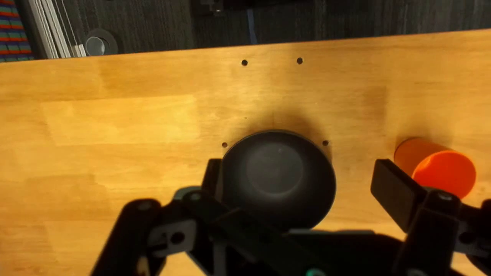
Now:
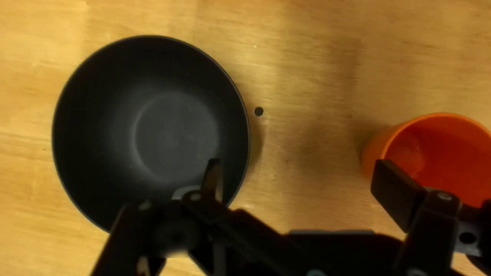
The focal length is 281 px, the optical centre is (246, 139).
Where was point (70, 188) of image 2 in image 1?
hidden
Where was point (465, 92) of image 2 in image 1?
[458, 107]
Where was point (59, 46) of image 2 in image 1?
[181, 128]
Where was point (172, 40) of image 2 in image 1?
[278, 131]
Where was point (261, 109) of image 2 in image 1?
[326, 141]
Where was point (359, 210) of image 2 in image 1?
hidden
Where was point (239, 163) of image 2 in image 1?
[327, 185]
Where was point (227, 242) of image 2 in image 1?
on the gripper
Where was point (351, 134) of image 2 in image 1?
[387, 145]
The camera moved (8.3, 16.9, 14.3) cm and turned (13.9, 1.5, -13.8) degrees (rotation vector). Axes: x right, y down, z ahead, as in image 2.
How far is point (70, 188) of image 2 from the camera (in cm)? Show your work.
Match in image 1: hidden, so can't triangulate
Depth ≈ 24.3 cm
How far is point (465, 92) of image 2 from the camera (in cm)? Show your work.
Match in image 1: (458, 107)
Lens distortion: small
With the camera's turn undone = (458, 107) rotated by (-13.9, -1.5, 13.8) degrees = (445, 226)
Parallax in y = 226 − 92 = 134 px
Pixels from centre = 226 − 139 = 87 px
Depth = (focal length × move down − pixels from centre × move ahead) ÷ parallax = (281 × 16.9 − 87 × 14.3) ÷ 134 = (4748.9 − 1244.1) ÷ 134 = 3504.8 ÷ 134 = 26.2 cm
